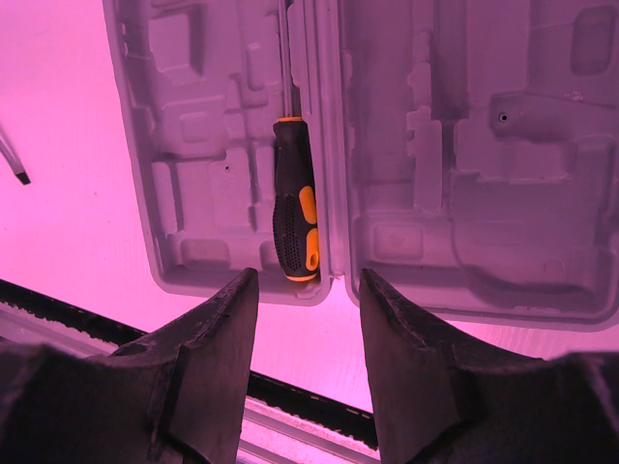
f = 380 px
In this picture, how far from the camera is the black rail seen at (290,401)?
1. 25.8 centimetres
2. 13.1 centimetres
1
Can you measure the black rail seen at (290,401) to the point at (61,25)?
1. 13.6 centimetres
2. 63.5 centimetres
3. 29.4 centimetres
3
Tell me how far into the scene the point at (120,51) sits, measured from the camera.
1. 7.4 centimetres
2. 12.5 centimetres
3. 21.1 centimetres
3
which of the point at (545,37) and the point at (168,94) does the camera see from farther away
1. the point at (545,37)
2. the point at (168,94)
2
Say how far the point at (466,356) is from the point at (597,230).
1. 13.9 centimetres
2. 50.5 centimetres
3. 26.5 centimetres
1
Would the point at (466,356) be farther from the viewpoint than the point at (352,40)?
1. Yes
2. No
2
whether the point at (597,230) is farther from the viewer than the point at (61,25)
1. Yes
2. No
2
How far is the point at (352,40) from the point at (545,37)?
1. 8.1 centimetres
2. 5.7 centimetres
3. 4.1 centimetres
1
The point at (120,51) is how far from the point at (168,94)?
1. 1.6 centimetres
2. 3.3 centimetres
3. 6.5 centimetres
2
